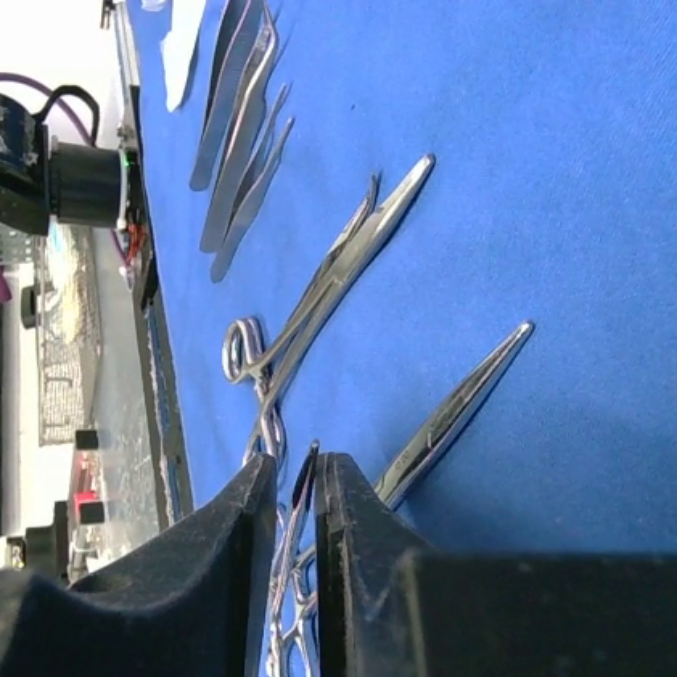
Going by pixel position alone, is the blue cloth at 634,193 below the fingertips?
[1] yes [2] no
[2] no
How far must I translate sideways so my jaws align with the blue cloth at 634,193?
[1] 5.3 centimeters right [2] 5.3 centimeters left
[1] 5.3 centimeters right
